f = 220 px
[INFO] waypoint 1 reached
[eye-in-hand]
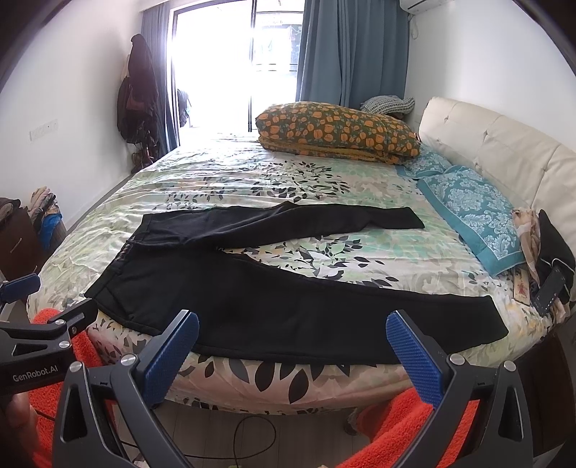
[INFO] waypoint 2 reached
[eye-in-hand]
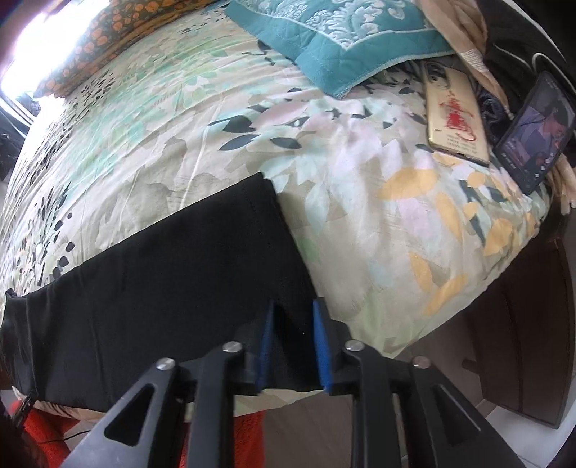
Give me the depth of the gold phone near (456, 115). 158 mm.
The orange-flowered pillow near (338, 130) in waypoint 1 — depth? 1049 mm.
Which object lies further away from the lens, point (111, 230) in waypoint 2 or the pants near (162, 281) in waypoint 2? Point (111, 230) in waypoint 2.
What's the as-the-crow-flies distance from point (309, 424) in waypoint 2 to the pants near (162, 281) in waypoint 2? 655 mm.
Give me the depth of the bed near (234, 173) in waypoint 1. 902 mm.
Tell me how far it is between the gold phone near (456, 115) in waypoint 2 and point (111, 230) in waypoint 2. 388 mm.
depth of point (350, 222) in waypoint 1 631 mm.
